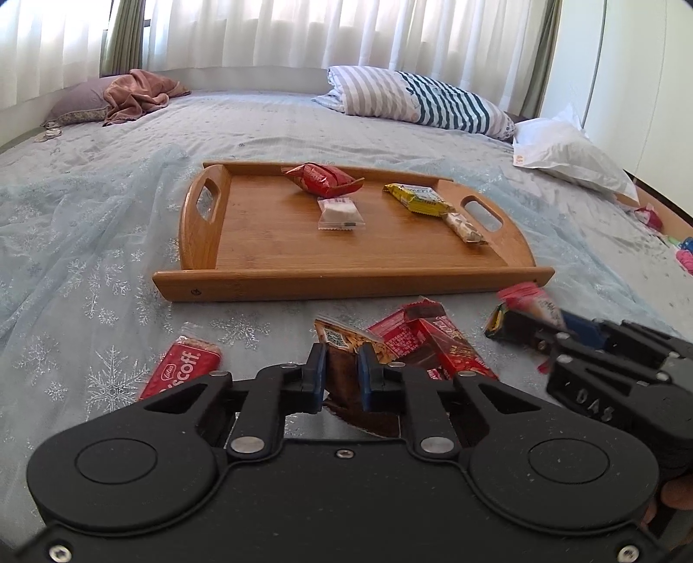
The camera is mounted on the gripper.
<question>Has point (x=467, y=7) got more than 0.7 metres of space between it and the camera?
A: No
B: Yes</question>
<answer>B</answer>
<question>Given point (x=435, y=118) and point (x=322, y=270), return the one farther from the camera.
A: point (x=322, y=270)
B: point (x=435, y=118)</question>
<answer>B</answer>
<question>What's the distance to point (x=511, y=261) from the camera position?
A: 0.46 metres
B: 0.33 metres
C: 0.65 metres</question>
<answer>B</answer>
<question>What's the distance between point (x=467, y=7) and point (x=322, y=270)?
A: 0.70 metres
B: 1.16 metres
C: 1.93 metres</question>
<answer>C</answer>
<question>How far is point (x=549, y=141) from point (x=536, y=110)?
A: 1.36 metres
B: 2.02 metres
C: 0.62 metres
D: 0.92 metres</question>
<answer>D</answer>
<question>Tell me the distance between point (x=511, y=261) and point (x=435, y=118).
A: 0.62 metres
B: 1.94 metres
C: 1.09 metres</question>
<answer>C</answer>
